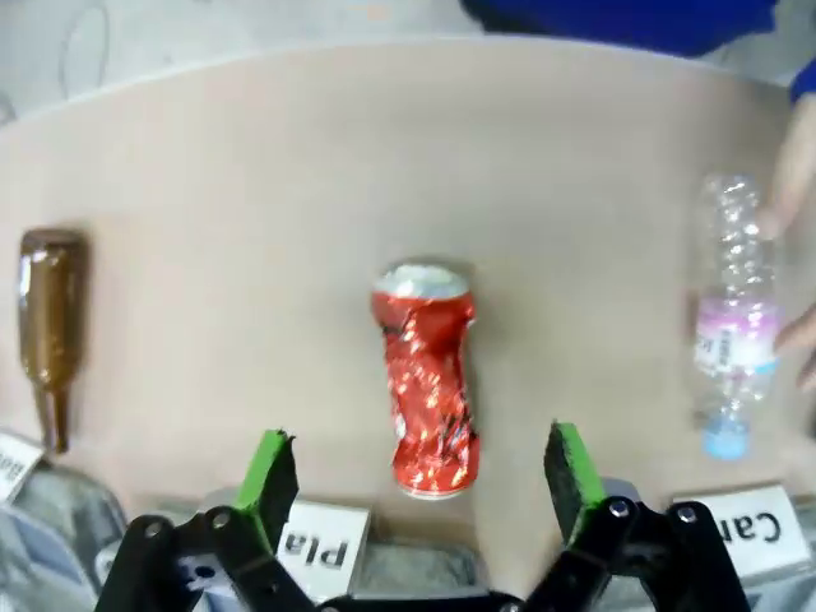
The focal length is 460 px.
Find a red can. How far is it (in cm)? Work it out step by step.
Position in the image: (426, 380)
Edge pixels: (417, 263), (447, 496)
Apparent size = √((447 - 417)² + (496 - 263)²) = 235 px
True size ≈ 12.9 cm
Distance = focal length × true size / apparent size = 460 × 12.9 / 235 = 25.3 cm
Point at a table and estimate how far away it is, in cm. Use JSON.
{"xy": [255, 193], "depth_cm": 26.7}
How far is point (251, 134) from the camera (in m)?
0.258
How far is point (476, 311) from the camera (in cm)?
26.7
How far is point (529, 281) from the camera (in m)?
0.258
